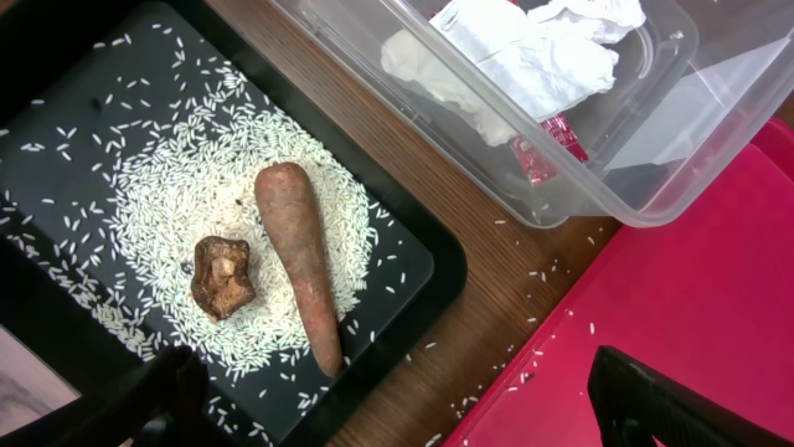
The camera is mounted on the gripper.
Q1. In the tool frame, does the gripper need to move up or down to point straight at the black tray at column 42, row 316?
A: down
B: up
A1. A: down

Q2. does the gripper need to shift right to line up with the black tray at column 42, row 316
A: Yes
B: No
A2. B: No

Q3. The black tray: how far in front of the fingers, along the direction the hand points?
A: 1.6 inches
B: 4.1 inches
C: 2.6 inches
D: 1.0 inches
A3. B: 4.1 inches

